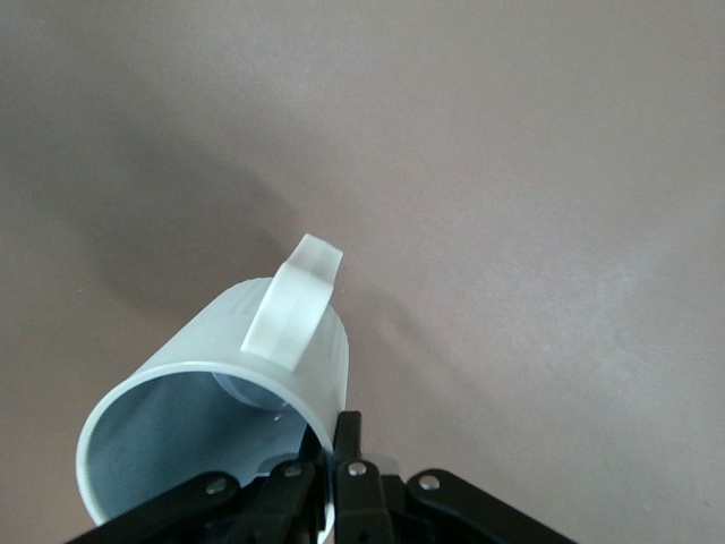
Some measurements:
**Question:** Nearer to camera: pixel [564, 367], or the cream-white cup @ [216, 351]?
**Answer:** The cream-white cup @ [216, 351]

